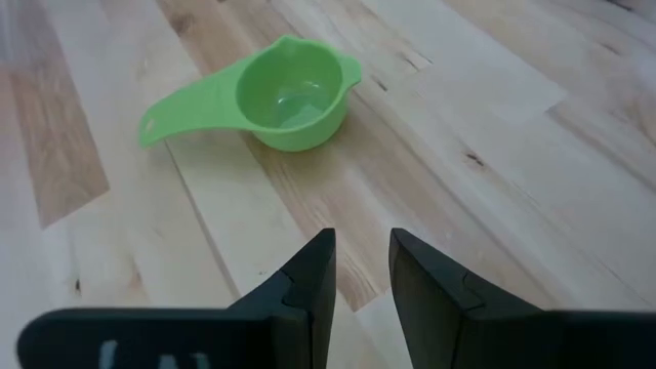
which one is more distant the green cup seen at x=275, y=95 or point x=347, y=21
The farther one is point x=347, y=21.
How far away from the viewer does point x=455, y=154 sit?
Roughly 187 mm.
What's the depth of point x=261, y=88 in this frame?
It's roughly 202 mm from the lens.
Give me the direct distance from point x=347, y=21 to the green cup seen at x=275, y=95.
I get 90 mm.
Looking at this photo, what's the depth of point x=268, y=114?
205 mm.
point x=531, y=91 further than 100 mm from cam
(yes/no)
Yes
